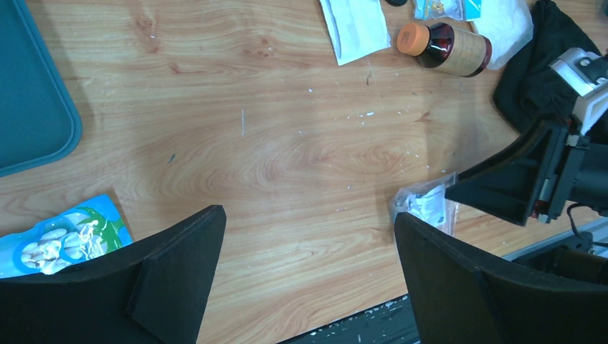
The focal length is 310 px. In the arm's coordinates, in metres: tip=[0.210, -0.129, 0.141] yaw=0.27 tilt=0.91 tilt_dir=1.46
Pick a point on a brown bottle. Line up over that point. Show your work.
Brown bottle: at (452, 50)
Going straight down, the gripper lands at: (244, 188)
Error right in the image ≈ 0.194 m
Error up in the image ≈ 0.137 m
Image right, in the arm's axes = (cos(yaw), sin(yaw)) = (cos(0.27), sin(0.27)) = (0.964, 0.267)
Image up, in the arm's axes = (-sin(yaw), cos(yaw)) = (-0.267, 0.964)
Move = error right * image right + error up * image up = 0.194 * (0.964, 0.267) + 0.137 * (-0.267, 0.964) = (0.150, 0.184) m
Target = tip + move = (0.210, -0.129) + (0.150, 0.184) = (0.360, 0.055) m
Distance to move = sqrt(0.150^2 + 0.184^2) = 0.237 m
Lined up already (within 0.02 m)? 0.237 >= 0.02, so no
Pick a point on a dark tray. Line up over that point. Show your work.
Dark tray: at (41, 127)
Going straight down, the gripper lands at: (244, 188)
Error right in the image ≈ -0.139 m
Error up in the image ≈ 0.046 m
Image right, in the arm's axes = (cos(yaw), sin(yaw)) = (cos(0.27), sin(0.27)) = (0.964, 0.267)
Image up, in the arm's axes = (-sin(yaw), cos(yaw)) = (-0.267, 0.964)
Move = error right * image right + error up * image up = -0.139 * (0.964, 0.267) + 0.046 * (-0.267, 0.964) = (-0.146, 0.007) m
Target = tip + move = (0.210, -0.129) + (-0.146, 0.007) = (0.064, -0.122) m
Distance to move = sqrt((-0.146)^2 + 0.007^2) = 0.146 m
Lined up already (within 0.02 m)? 0.146 >= 0.02, so no
